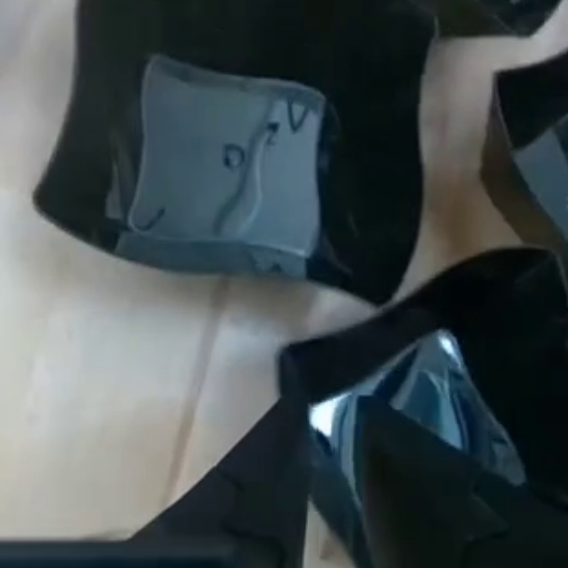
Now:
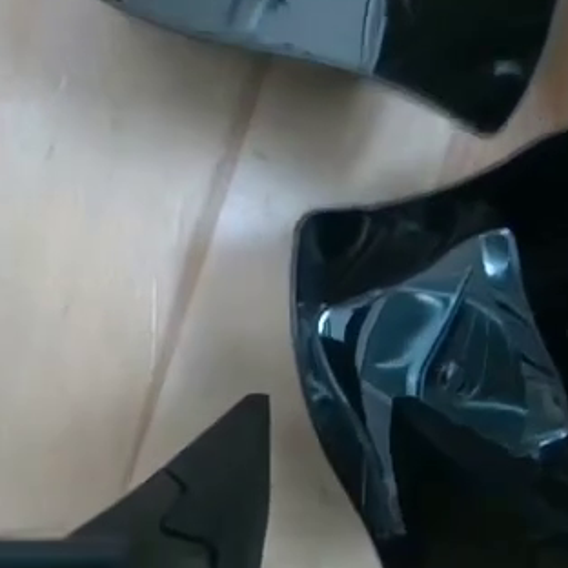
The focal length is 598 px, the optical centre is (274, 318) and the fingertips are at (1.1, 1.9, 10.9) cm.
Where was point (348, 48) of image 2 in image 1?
[283, 262]
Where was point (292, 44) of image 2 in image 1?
[245, 267]
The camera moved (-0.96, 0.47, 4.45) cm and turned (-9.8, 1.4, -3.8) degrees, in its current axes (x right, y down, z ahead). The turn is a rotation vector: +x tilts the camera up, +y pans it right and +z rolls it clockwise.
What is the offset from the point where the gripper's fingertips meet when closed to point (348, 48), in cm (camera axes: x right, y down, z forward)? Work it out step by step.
In image 1: (283, 262)
Lens distortion: small
With the camera's turn undone = (283, 262) rotated by (9.8, -1.4, 3.8) degrees = (276, 156)
Parallax in y = 156 - 48 = 108 px
Pixels from centre = 156 - 318 = -162 px
Depth = (focal length * move down - pixels from centre * move ahead) / parallax = (598 * 0.47 - (-162) * 4.45) / 108 = (281.06 - (-720.9)) / 108 = 1001.96 / 108 = 9.3 cm
Right of the camera = (x - centre x) * depth / focal length = (348 - 274) * 9.3 / 598 = 1.2 cm
Down from the camera = (y - centre y) * depth / focal length = (48 - 318) * 9.3 / 598 = -4.2 cm
From the fingertips = (right, down, depth) - fingertips = (1.2, -4.2, 9.3) - (1.1, 1.9, 10.9) = (0.1, -6.1, -1.6) cm
Would the fingertips close on that exact spot? no
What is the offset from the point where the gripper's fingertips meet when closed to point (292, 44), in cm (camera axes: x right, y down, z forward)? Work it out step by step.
In image 1: (245, 267)
Lens distortion: small
With the camera's turn undone = (245, 267) rotated by (9.8, -1.4, 3.8) degrees = (236, 159)
Parallax in y = 159 - 44 = 115 px
Pixels from centre = 159 - 318 = -159 px
Depth = (focal length * move down - pixels from centre * move ahead) / parallax = (598 * 0.47 - (-159) * 4.45) / 115 = (281.06 - (-707.55)) / 115 = 988.61 / 115 = 8.6 cm
Right of the camera = (x - centre x) * depth / focal length = (292 - 274) * 8.6 / 598 = 0.3 cm
Down from the camera = (y - centre y) * depth / focal length = (44 - 318) * 8.6 / 598 = -3.9 cm
From the fingertips = (right, down, depth) - fingertips = (0.3, -3.9, 8.6) - (1.1, 1.9, 10.9) = (-0.8, -5.8, -2.3) cm
Would the fingertips close on that exact spot? no
